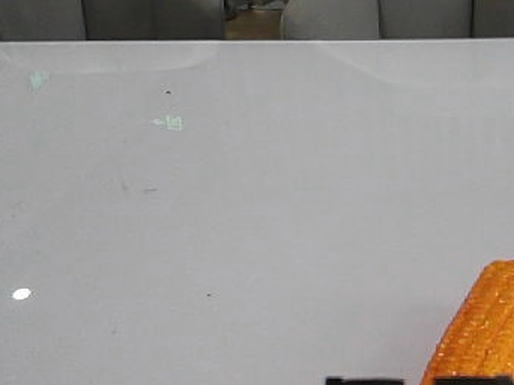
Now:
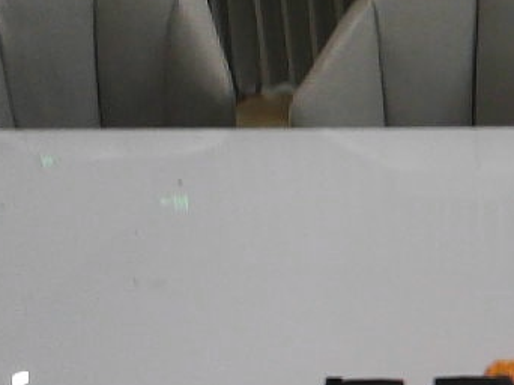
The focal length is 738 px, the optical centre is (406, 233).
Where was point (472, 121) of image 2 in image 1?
[471, 33]
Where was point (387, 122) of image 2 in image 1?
[382, 35]
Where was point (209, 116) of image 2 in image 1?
[199, 29]
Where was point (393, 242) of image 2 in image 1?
[388, 156]
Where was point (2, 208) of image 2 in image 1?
out of view
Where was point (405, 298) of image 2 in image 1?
[400, 211]
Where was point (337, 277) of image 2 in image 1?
[332, 191]
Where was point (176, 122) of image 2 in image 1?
[165, 36]
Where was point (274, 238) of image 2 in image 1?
[267, 152]
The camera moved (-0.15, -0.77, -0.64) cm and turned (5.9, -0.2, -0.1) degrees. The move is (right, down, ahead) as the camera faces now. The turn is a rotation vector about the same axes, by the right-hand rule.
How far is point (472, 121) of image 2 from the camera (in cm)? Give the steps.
Match in image 1: (471, 33)
Lens distortion: small
With the camera's turn undone = (471, 33) rotated by (-5.9, 0.2, 0.1) degrees = (472, 113)
Parallax in y = 113 - 121 = -8 px, too small to triangulate
Estimated depth ≈ 106.9 cm
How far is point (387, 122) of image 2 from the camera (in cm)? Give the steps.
Match in image 1: (382, 35)
Lens distortion: small
With the camera's turn undone = (382, 35) rotated by (-5.9, 0.2, 0.1) degrees = (385, 115)
Parallax in y = 115 - 122 = -7 px, too small to triangulate
Estimated depth ≈ 105.8 cm
